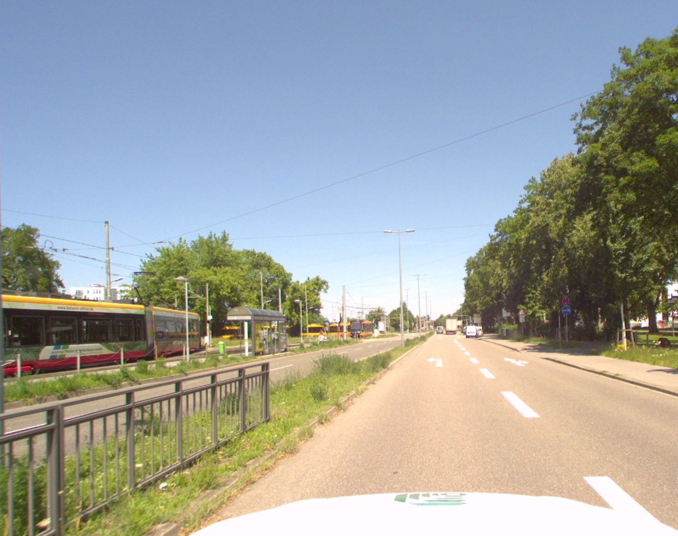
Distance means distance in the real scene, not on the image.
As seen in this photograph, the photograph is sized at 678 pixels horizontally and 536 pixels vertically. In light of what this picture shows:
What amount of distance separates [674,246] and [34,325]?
1368 inches

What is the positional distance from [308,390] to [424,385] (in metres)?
3.12

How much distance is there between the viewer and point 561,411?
705 cm

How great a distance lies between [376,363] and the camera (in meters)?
14.4

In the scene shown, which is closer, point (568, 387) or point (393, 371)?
point (568, 387)

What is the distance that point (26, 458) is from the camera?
316 centimetres

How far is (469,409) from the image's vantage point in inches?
301

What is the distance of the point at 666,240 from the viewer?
79.1 ft

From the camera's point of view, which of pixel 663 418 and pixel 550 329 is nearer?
pixel 663 418

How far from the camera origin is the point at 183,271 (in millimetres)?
84817

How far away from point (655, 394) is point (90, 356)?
24.6 m

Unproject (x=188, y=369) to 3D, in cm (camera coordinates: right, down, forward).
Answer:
(-629, 440, 2049)

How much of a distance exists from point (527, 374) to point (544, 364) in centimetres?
432

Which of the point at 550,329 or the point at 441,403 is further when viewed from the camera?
the point at 550,329

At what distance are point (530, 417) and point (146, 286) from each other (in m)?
88.2

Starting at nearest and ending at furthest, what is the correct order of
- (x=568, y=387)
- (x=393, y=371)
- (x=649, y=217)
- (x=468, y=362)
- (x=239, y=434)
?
(x=239, y=434)
(x=568, y=387)
(x=393, y=371)
(x=468, y=362)
(x=649, y=217)

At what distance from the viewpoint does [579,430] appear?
222 inches

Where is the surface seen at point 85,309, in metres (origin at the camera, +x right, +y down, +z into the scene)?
(-11.94, 2.17, 24.33)

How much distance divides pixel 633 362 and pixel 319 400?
43.5 ft

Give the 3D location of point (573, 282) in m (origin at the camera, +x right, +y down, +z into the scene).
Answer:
(19.51, 0.98, 34.12)

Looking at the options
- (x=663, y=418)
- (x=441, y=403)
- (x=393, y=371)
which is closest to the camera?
(x=663, y=418)

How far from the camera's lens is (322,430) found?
22.0 feet

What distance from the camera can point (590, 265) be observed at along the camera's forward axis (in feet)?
96.8
